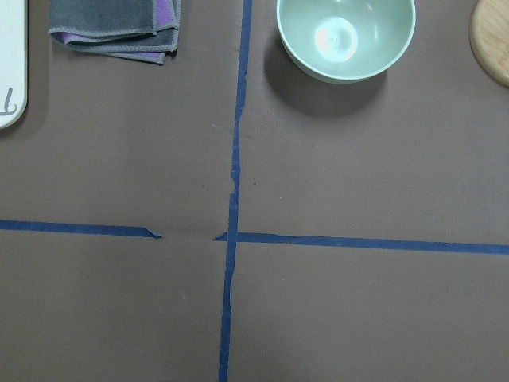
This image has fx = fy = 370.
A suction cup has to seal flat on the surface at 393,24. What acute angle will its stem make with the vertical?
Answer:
58°
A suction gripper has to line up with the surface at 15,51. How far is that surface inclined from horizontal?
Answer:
0°
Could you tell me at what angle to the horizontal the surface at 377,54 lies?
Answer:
55°
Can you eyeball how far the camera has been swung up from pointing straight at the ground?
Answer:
5°
